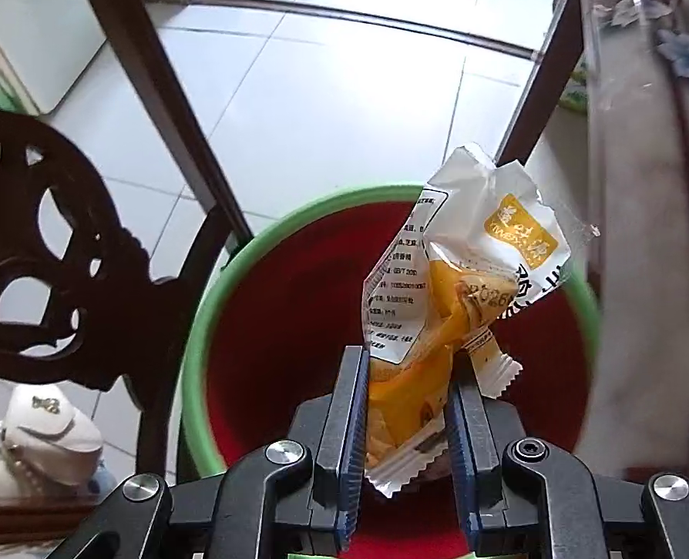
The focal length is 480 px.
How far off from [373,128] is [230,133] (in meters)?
0.366

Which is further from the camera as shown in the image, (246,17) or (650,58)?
(246,17)

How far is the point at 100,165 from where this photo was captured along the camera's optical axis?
1122 millimetres

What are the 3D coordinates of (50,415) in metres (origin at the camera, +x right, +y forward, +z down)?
(-0.240, 0.320, 0.114)

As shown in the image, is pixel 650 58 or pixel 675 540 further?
pixel 650 58

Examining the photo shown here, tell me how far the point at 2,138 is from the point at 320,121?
99.1cm

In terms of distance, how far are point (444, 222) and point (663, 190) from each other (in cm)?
17.6

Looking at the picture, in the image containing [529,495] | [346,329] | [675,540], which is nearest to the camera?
[675,540]

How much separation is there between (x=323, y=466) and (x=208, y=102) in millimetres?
1268

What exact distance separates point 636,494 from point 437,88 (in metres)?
1.265

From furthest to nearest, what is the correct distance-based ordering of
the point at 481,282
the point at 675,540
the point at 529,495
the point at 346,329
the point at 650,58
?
the point at 346,329
the point at 650,58
the point at 481,282
the point at 529,495
the point at 675,540

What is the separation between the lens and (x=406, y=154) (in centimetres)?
110.5

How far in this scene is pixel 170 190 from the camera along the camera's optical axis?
1.086m

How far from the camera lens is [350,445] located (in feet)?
0.279

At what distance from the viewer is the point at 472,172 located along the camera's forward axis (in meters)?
0.116

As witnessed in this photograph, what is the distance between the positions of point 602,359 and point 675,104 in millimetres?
174

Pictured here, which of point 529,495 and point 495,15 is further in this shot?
point 495,15

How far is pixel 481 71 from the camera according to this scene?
1.213m

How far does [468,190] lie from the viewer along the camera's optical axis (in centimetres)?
11.6

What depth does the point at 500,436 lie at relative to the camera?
0.280 feet

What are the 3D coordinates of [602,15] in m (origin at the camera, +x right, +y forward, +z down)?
(0.209, 0.302, -0.217)

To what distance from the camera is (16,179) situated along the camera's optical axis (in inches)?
9.26

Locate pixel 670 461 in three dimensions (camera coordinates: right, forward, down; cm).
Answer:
(13.5, 15.6, 8.3)
